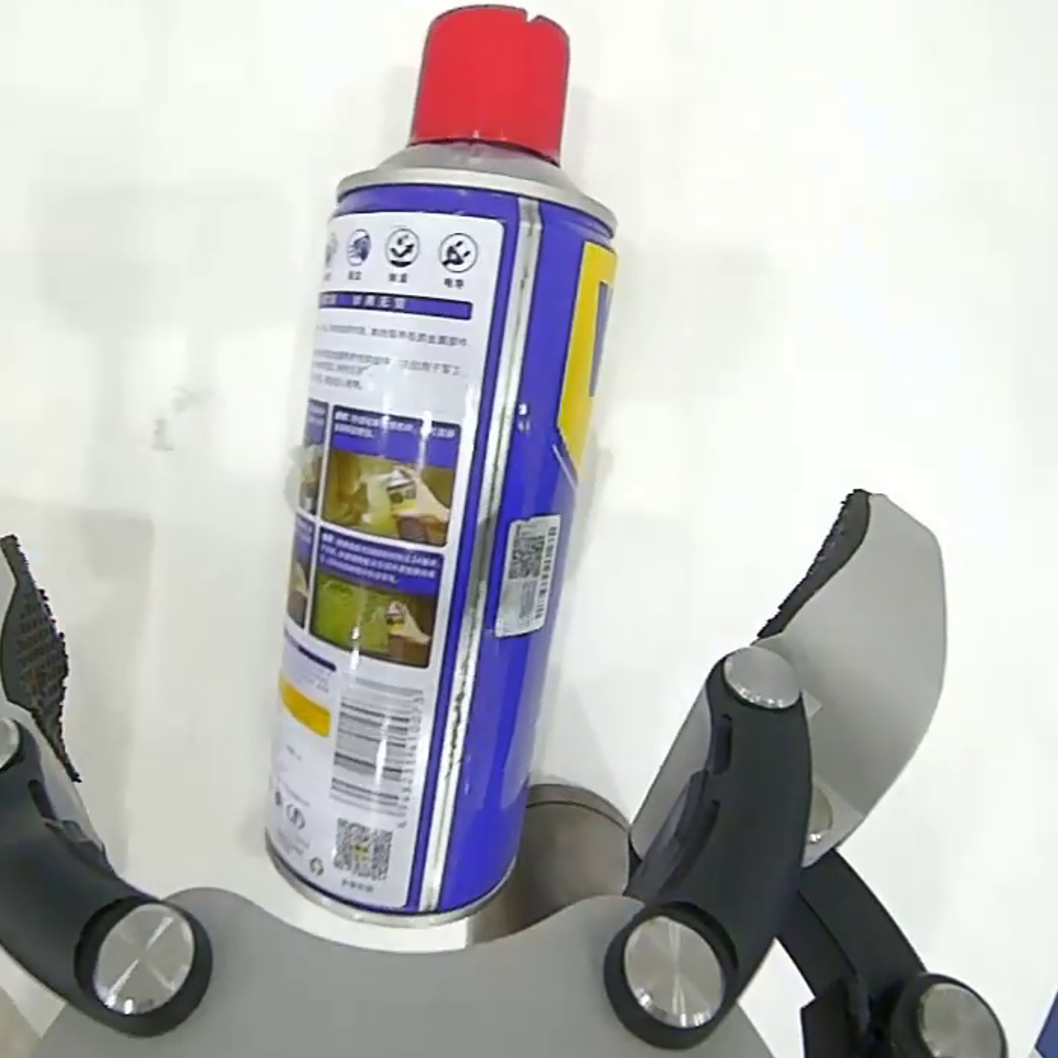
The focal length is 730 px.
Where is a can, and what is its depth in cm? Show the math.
Pixel: (416, 451)
Edges: (372, 918), (507, 7)
Size in the image = sqrt((507 - 372)**2 + (918 - 7)**2) = 921 px
Real size ~ 19.1 cm
Depth = focal length * real size / size in the image = 730 * 19.1 / 921 = 15.1 cm
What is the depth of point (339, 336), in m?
0.144
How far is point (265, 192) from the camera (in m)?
0.200
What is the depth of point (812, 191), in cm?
18.2
